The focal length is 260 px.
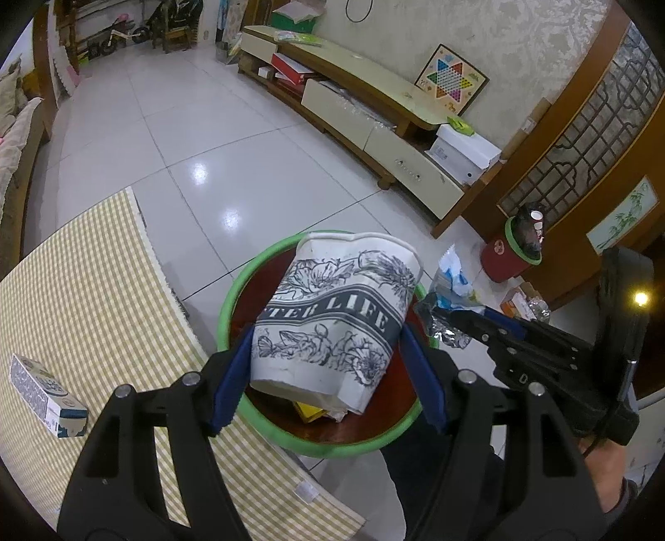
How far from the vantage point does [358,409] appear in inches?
3.33

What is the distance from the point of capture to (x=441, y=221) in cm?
100.8

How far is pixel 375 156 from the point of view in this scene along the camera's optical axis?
1082 mm

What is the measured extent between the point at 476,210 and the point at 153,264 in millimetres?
1350

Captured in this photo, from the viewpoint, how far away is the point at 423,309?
0.648 feet

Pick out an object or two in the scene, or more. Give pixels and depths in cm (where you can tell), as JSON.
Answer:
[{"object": "small white carton", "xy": [46, 395]}, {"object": "yellow checked worktop", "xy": [83, 291]}, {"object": "green-rimmed red trash basin", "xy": [227, 308], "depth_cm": 22.7}]

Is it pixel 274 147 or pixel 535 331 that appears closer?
pixel 535 331

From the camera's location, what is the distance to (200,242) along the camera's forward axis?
2.484 feet

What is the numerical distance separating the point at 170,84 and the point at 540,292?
8.906 ft

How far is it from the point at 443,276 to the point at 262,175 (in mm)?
961

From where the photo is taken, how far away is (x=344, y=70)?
2.993 feet

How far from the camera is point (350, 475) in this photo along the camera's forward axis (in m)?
0.530

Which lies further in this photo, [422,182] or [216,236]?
[422,182]

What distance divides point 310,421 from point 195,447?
0.952 ft

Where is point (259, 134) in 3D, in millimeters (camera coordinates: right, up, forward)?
(-356, 620, 1113)

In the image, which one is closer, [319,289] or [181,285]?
[319,289]

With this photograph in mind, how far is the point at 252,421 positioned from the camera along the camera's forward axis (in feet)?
0.579

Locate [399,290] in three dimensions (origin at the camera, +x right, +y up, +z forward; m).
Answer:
(0.029, -0.013, 0.107)
